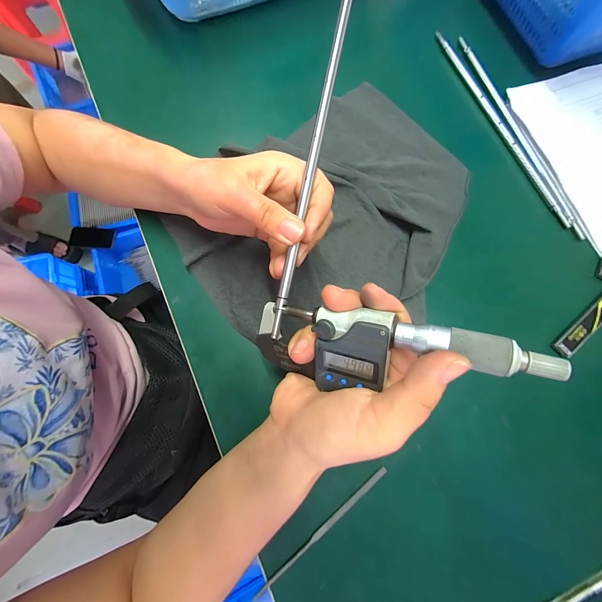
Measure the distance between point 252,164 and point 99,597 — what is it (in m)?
0.317

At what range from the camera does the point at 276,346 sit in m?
0.182

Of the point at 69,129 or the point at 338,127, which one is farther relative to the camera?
the point at 338,127

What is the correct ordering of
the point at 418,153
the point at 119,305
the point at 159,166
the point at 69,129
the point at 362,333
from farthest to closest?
1. the point at 119,305
2. the point at 418,153
3. the point at 69,129
4. the point at 159,166
5. the point at 362,333

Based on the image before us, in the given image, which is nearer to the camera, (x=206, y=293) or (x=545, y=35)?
(x=206, y=293)

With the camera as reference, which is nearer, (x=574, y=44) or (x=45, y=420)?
(x=45, y=420)

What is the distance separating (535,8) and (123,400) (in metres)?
0.655

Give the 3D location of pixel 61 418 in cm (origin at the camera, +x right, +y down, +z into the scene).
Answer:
(-18.8, 9.2, 20.0)

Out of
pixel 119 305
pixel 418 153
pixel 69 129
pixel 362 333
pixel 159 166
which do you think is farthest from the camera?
pixel 119 305

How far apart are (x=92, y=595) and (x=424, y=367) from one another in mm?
272

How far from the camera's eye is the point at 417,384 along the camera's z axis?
0.116 meters

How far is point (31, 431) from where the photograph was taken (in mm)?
182

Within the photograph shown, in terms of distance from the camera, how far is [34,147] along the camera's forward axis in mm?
224

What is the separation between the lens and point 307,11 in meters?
0.341

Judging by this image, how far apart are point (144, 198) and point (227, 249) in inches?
3.21

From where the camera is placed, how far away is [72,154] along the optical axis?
0.711 feet

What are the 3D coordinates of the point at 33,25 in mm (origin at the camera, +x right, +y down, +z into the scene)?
(-1065, -1100, 1018)

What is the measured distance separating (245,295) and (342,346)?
133 millimetres

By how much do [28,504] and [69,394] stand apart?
7.2 cm

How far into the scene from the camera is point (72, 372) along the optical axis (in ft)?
0.722

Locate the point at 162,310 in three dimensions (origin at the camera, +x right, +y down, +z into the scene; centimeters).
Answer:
(-22.7, 1.6, 41.8)

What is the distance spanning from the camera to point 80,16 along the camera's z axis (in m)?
0.299

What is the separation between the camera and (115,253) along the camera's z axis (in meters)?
0.945
